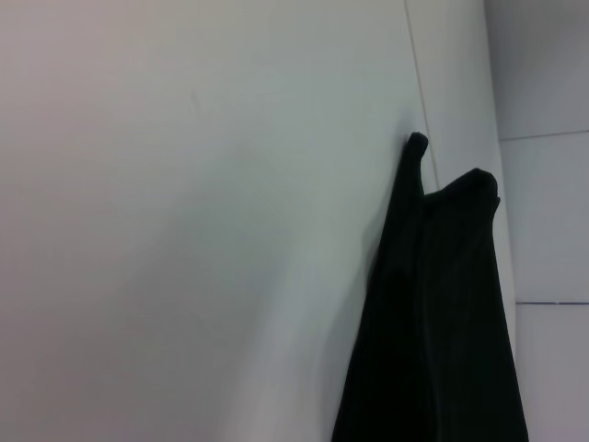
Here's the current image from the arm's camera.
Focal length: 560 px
- Which object lies further away from the lens, the point at (287,179) or the point at (125,376)?
= point at (287,179)
- Going by depth from the camera, is the point at (327,60) the nearer one relative to the point at (119,140)? Write 1 for yes and 0 for no.
= 0
- camera to the point at (411,193) distance pls
Measure in millimeters. Roughly is fine. Digits only.
= 307
- I need the actual distance from the point at (125,376) to the point at (218,230), not the on-screen one. Measure in millimeters. Roughly is fine. Digits only.
= 44
- which is deeper the point at (218,230) or the point at (378,255)
= point at (378,255)
- Please compute the straight-line distance between the point at (378,255) and the point at (411,193). Measure in millimeters. Roughly is fine. Digits only.
= 60
- Tell me how far it is between the point at (327,60) and the point at (287,179). Measure in millimeters. Roughly is fine. Digits only.
= 65
